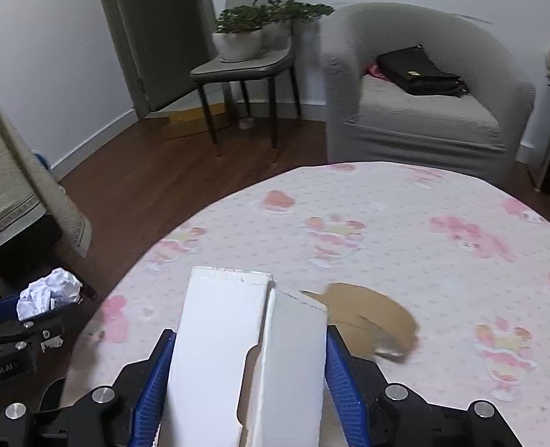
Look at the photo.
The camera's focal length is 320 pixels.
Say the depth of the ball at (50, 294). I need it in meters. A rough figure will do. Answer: 0.17 m
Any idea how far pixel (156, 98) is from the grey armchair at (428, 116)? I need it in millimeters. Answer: 2062 mm
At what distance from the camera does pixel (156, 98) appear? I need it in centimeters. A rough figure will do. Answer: 221 cm
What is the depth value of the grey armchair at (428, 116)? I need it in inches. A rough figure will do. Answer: 33 in
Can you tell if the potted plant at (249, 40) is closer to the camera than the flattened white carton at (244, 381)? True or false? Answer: False
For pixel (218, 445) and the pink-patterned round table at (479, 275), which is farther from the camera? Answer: The pink-patterned round table at (479, 275)
